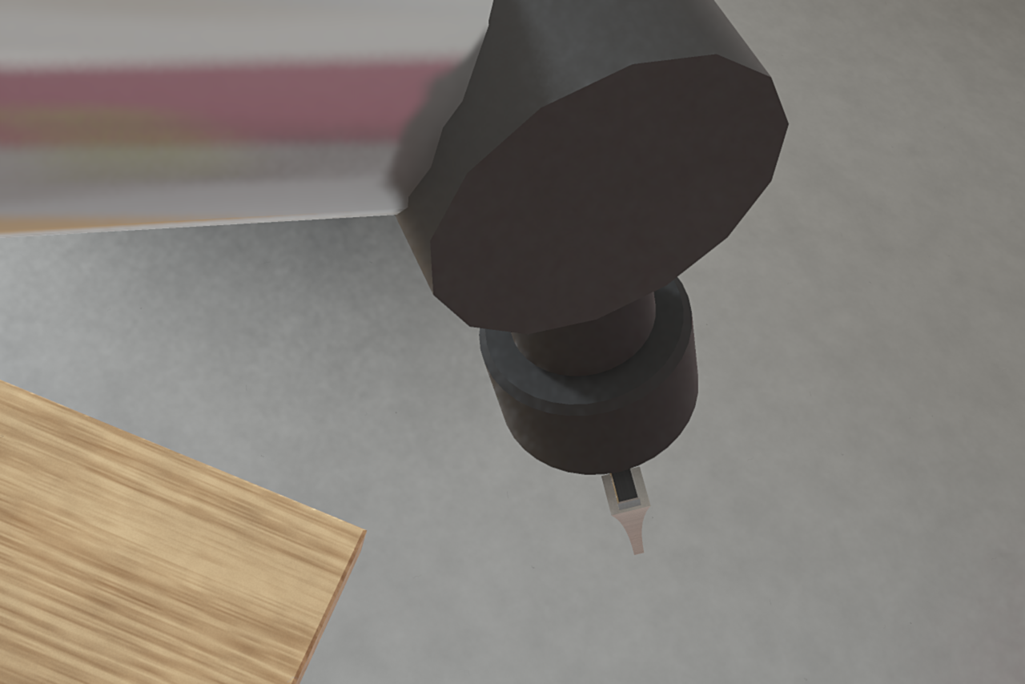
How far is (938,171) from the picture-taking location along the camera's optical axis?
7.591 ft

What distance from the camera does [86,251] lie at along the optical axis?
5.690 feet

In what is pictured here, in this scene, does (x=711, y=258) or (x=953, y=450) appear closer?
(x=953, y=450)

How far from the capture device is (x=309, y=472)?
1.60 m

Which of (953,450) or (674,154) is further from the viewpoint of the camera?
(953,450)

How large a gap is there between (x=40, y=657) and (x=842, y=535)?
1.34 metres

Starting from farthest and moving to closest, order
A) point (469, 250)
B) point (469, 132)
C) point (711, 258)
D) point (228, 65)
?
point (711, 258) → point (469, 250) → point (469, 132) → point (228, 65)

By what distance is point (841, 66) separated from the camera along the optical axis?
96.41 inches

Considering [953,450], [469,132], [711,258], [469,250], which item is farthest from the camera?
[711,258]

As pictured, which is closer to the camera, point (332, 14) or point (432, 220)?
point (332, 14)

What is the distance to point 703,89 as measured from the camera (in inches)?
11.44

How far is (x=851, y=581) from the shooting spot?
1701 mm

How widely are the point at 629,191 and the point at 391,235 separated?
5.240 ft

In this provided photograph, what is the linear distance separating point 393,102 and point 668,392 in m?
0.19

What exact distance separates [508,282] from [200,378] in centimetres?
139.4

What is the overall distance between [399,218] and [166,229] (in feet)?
5.09

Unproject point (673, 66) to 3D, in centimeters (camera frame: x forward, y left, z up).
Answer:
(27.9, -3.6, 6.3)

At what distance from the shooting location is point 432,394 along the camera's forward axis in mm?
1725

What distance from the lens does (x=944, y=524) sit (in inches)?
70.89

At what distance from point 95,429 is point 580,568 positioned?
1.00 metres

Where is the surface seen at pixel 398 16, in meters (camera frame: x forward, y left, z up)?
(0.271, 0.025, 0.072)

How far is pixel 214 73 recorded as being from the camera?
0.812ft

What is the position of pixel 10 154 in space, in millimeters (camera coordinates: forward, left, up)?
(231, 94, 35)
